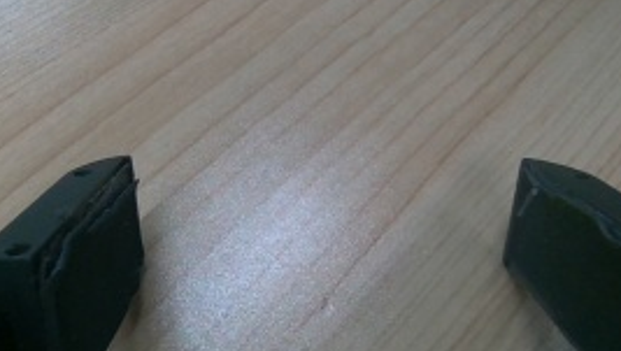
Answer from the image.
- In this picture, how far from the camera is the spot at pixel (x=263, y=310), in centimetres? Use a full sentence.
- Along the camera's viewing axis, the spot at pixel (x=263, y=310) is 10.0cm out.
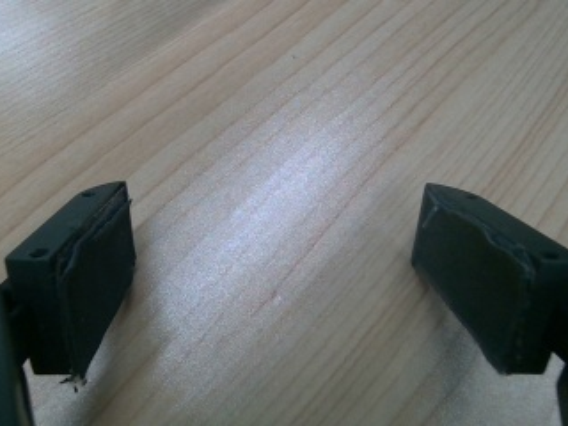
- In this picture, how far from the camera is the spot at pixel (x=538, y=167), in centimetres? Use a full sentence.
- Along the camera's viewing axis, the spot at pixel (x=538, y=167) is 12.7cm out.
